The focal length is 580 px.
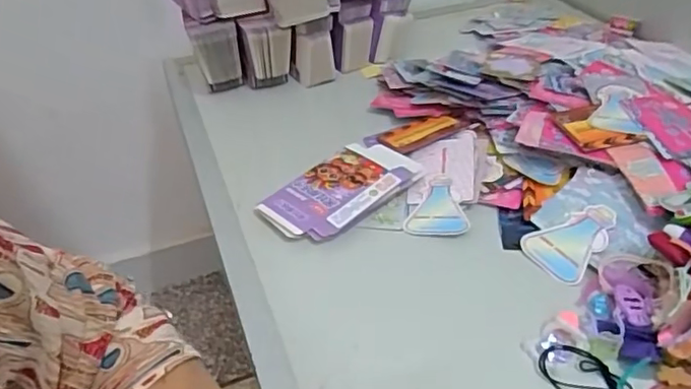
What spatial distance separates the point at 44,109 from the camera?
108.0 cm

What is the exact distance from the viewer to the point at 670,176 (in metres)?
0.510

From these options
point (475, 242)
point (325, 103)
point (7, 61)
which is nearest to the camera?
point (475, 242)

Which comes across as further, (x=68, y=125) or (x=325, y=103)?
(x=68, y=125)

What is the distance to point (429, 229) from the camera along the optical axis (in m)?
0.538

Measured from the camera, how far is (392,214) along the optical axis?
557mm

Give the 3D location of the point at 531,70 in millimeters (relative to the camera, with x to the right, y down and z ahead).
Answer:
(215, -143, 678)

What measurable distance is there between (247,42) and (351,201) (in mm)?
286

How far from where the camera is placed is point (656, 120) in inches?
21.93

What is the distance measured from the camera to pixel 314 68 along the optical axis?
0.763 metres

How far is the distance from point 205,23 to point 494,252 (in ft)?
1.474

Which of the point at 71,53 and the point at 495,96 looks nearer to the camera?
the point at 495,96

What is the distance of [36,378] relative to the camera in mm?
283

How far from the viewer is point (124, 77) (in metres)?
1.039

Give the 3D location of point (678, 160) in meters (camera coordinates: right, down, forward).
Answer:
(0.294, -0.030, 0.520)

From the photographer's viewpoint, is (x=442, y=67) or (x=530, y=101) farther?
(x=442, y=67)

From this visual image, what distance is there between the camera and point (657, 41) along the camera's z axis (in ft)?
2.581

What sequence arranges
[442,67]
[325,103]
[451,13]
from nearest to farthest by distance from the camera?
[442,67] < [325,103] < [451,13]

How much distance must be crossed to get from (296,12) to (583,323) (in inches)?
18.44

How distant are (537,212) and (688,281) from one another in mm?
141

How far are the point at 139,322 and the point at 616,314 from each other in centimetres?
34.0

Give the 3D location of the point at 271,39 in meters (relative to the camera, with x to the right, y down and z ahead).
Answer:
(-0.090, -0.190, 0.711)

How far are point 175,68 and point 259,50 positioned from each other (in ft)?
0.513
